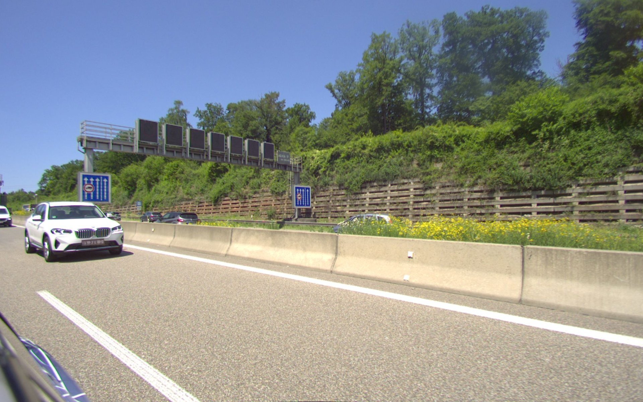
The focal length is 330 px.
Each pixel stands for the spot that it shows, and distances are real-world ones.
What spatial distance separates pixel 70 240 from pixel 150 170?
66.6 metres

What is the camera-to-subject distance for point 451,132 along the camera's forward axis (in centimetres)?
2942

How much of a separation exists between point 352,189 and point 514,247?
99.4 ft

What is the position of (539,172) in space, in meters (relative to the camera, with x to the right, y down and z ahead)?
(16.11, -1.96, 24.21)

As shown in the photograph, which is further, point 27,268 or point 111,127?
point 111,127

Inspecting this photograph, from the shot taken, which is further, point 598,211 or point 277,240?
point 598,211

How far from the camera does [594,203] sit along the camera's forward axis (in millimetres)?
22282

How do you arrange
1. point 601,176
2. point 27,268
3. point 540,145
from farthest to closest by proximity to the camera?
1. point 540,145
2. point 601,176
3. point 27,268

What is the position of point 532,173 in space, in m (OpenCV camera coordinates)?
(15.71, -1.86, 24.24)

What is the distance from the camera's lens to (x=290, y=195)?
37612mm

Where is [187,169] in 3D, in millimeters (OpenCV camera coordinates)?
(-23351, -5395, 60591)

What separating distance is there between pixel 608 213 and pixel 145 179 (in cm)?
7256

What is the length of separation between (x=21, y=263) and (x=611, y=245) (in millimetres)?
13132

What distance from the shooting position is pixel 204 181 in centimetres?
5589

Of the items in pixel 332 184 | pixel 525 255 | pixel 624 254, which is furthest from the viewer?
pixel 332 184

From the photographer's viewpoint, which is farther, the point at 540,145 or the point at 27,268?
the point at 540,145

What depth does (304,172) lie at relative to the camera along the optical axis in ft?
133

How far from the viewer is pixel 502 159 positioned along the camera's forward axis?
25905 mm

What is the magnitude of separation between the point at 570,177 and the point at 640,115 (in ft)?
17.3

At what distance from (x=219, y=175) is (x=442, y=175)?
3577 centimetres

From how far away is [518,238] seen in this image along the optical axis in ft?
17.9

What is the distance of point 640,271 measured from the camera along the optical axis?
4166mm

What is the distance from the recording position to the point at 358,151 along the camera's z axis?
36.1 m
